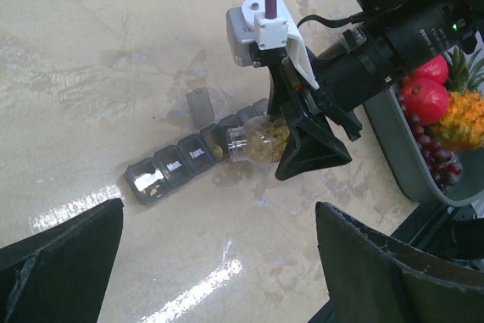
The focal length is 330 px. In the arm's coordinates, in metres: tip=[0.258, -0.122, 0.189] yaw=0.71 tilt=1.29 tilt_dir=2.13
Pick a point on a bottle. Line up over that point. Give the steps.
Bottle: pixel (258, 142)
Where the gripper would land: (129, 251)
Gap right in the image ≈ 0.098 m
Gap up in the image ≈ 0.103 m
Image right, in the arm's axes = (cos(yaw), sin(yaw)) = (cos(0.71), sin(0.71)) = (0.758, 0.652)
Image up, in the arm's axes = (-sin(yaw), cos(yaw)) = (-0.652, 0.758)
Move = gap right × image right + gap up × image up = 0.098 × (0.758, 0.652) + 0.103 × (-0.652, 0.758) = (0.007, 0.142) m
Target = tip + move = (0.258, -0.122) + (0.007, 0.142) = (0.265, 0.020) m
Length of the move = √(0.007² + 0.142²) = 0.142 m
Lined up to begin with (within 0.02 m)? 0.142 ≥ 0.02, so no
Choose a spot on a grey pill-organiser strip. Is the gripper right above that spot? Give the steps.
Grey pill-organiser strip: pixel (158, 175)
Where the gripper would land: (129, 251)
Gap right in the image ≈ 0.012 m
Gap up in the image ≈ 0.066 m
Image right, in the arm's axes = (cos(yaw), sin(yaw)) = (cos(0.71), sin(0.71)) = (0.758, 0.652)
Image up, in the arm's axes = (-sin(yaw), cos(yaw)) = (-0.652, 0.758)
Move = gap right × image right + gap up × image up = 0.012 × (0.758, 0.652) + 0.066 × (-0.652, 0.758) = (-0.034, 0.058) m
Target = tip + move = (0.258, -0.122) + (-0.034, 0.058) = (0.224, -0.064) m
Length of the move = √((-0.034)² + 0.058²) = 0.067 m
Lined up (within 0.02 m)? 0.067 ≥ 0.02, so no
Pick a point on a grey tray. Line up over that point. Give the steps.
Grey tray: pixel (395, 137)
Where the gripper would land: (129, 251)
Gap right in the image ≈ 0.369 m
Gap up in the image ≈ 0.187 m
Image right, in the arm's axes = (cos(yaw), sin(yaw)) = (cos(0.71), sin(0.71)) = (0.758, 0.652)
Image up, in the arm's axes = (-sin(yaw), cos(yaw)) = (-0.652, 0.758)
Move = gap right × image right + gap up × image up = 0.369 × (0.758, 0.652) + 0.187 × (-0.652, 0.758) = (0.158, 0.382) m
Target = tip + move = (0.258, -0.122) + (0.158, 0.382) = (0.416, 0.260) m
Length of the move = √(0.158² + 0.382²) = 0.413 m
Lined up to begin with (within 0.02 m)? 0.413 ≥ 0.02, so no
